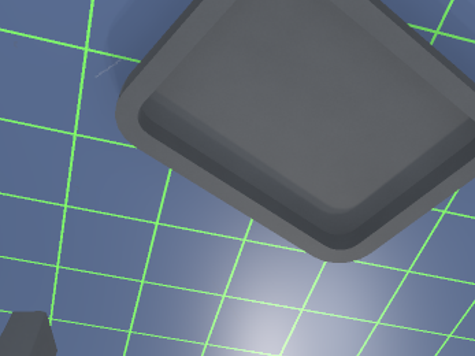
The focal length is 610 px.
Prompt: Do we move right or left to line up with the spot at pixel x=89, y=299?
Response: left

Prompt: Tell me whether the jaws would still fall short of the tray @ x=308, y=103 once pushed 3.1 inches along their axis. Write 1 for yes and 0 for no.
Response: 1

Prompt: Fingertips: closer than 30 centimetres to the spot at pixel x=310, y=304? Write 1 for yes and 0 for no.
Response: 1

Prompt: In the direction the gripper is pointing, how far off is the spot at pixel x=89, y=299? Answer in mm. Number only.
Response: 129

